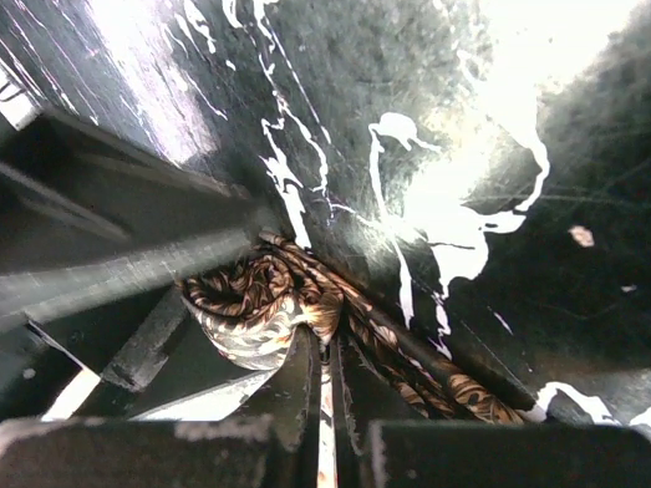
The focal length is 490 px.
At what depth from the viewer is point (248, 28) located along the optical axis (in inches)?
3.21

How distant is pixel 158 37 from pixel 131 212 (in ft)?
0.15

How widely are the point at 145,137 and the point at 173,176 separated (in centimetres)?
5.9

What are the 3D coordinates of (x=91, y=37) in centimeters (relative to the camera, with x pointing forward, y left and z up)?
(15.0, 7.0, 6.2)

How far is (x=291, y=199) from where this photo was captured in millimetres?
117

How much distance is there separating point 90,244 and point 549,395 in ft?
0.38

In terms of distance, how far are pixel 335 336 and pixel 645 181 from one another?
0.315 feet

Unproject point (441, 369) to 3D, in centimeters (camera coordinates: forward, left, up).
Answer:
(11.1, -2.7, -2.9)

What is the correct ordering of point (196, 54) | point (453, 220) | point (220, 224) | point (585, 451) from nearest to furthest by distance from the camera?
1. point (585, 451)
2. point (453, 220)
3. point (196, 54)
4. point (220, 224)

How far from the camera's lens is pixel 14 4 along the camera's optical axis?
7.66 inches

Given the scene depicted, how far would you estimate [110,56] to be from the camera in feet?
0.48

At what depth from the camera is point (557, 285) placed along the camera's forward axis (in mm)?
66

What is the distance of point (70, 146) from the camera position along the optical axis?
0.475 ft

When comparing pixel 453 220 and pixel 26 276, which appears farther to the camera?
pixel 26 276

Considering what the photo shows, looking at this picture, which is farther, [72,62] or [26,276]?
[72,62]

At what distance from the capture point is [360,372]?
0.337ft

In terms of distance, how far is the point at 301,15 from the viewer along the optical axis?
0.07 m
